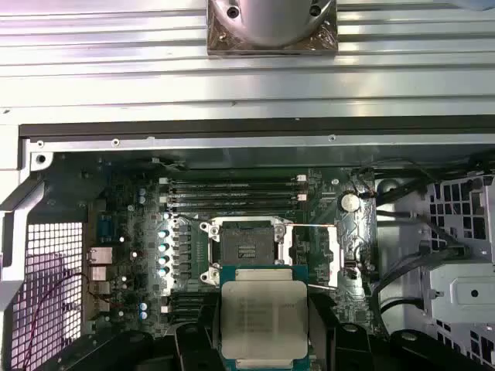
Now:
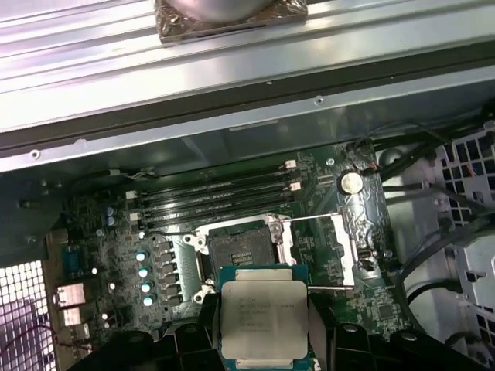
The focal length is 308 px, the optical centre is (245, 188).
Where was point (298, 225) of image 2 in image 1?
[298, 230]
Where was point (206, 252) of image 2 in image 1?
[218, 240]
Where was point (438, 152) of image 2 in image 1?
[428, 189]
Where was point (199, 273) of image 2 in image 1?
[209, 256]
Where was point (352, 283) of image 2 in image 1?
[335, 285]
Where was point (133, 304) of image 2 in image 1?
[148, 273]
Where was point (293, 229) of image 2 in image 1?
[294, 233]
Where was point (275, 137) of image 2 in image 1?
[293, 154]
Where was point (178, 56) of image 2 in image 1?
[220, 68]
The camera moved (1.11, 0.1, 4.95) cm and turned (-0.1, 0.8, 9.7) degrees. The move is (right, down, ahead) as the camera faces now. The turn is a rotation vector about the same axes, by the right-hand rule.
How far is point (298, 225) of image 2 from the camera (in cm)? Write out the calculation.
In image 1: (298, 230)
Lens distortion: small
With the camera's turn undone = (298, 230) rotated by (0.1, -0.8, -9.7) degrees = (300, 220)
Disparity in y = 220 - 225 = -5 px, too small to triangulate
Depth ≈ 28.9 cm
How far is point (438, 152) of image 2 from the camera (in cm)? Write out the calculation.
In image 1: (428, 189)
Lens distortion: small
With the camera's turn undone = (428, 189) rotated by (0.1, -0.8, -9.7) degrees = (420, 158)
Disparity in x = 420 - 438 = -18 px
Pixels from centre = 420 - 245 = 175 px
Depth = (focal length * move right - pixels from centre * move ahead) / disparity = (308 * 1.11 - 175 * 4.95) / (-18) = (341.88 - 866.25) / (-18) = -524.37 / (-18) = 29.1 cm
